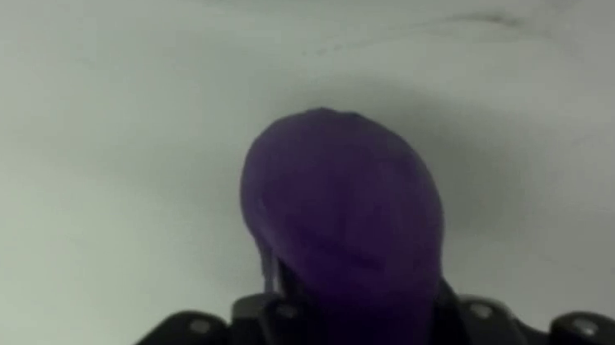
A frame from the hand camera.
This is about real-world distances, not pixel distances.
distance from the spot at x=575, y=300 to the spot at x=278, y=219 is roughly 12.8 cm
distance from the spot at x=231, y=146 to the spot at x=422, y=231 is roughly 9.7 cm
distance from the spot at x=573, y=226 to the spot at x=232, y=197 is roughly 12.2 cm
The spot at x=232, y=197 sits 22.9 cm from the camera.
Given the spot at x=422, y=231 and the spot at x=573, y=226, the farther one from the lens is the spot at x=573, y=226.
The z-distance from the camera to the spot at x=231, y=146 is 22.9 cm.
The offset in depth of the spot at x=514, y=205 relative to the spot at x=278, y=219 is 7.0 cm.
